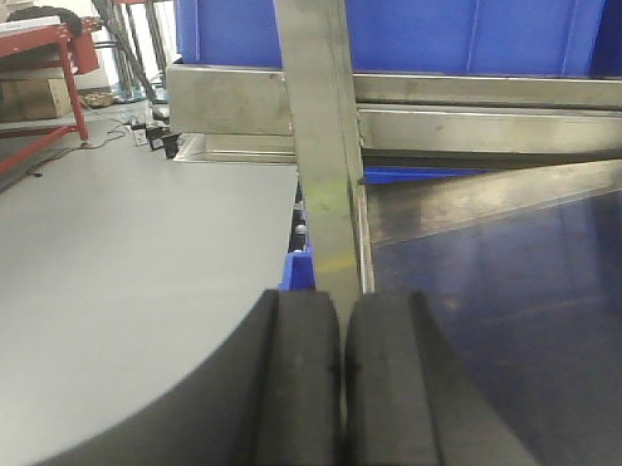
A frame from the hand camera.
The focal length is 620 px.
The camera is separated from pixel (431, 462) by 7 cm.
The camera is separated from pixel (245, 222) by 238 cm.
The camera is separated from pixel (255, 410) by 8 cm.
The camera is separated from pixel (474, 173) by 62 cm.
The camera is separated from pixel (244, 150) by 66 cm.
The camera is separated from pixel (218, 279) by 199 cm.
